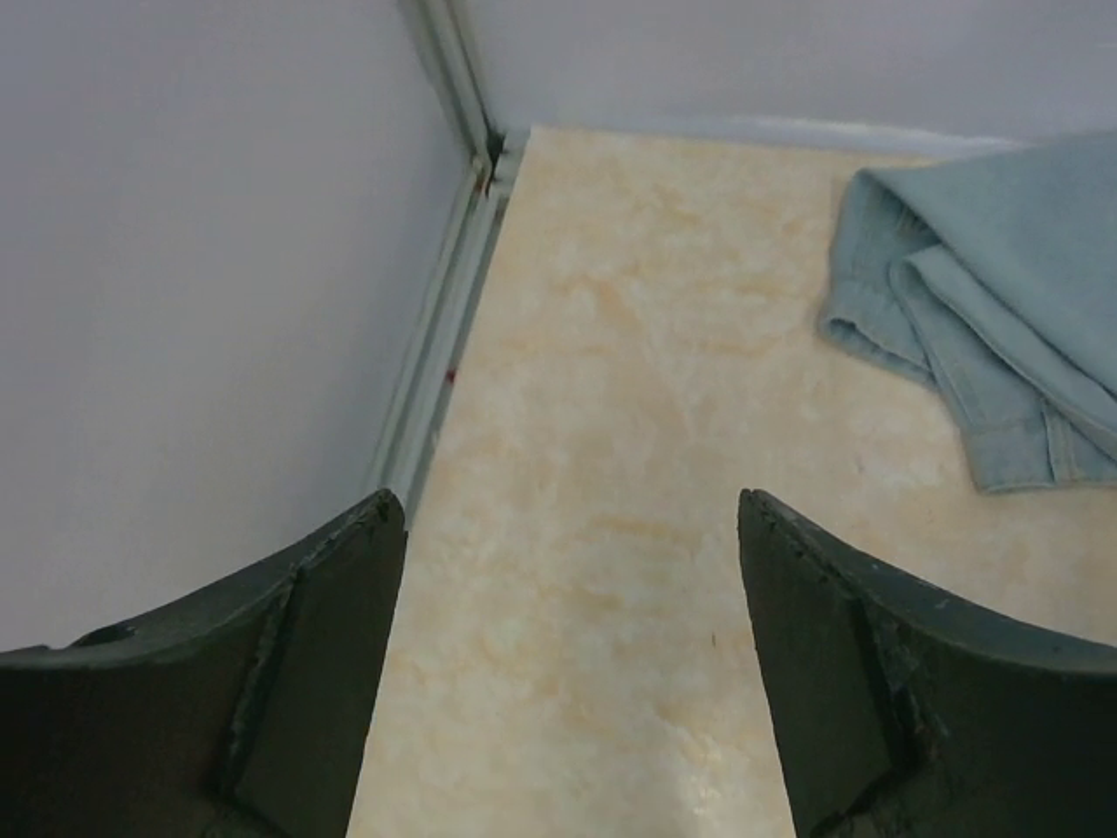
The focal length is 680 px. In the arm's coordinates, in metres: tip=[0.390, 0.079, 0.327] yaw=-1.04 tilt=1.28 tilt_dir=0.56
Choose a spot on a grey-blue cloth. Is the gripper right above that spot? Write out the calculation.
Grey-blue cloth: pixel (974, 266)
Going straight down, the gripper lands at: (634, 644)
Error right in the image ≈ 0.237 m
Error up in the image ≈ 0.231 m
Image right, in the arm's axes = (cos(yaw), sin(yaw)) = (cos(-1.04), sin(-1.04)) = (0.506, -0.862)
Image up, in the arm's axes = (-sin(yaw), cos(yaw)) = (0.862, 0.506)
Move = error right · image right + error up · image up = 0.237 · (0.506, -0.862) + 0.231 · (0.862, 0.506) = (0.319, -0.087) m
Goal = tip + move = (0.390, 0.079) + (0.319, -0.087) = (0.709, -0.008) m
Distance to move = √(0.319² + (-0.087)²) = 0.331 m
Lined up (within 0.02 m)? 0.331 ≥ 0.02, so no
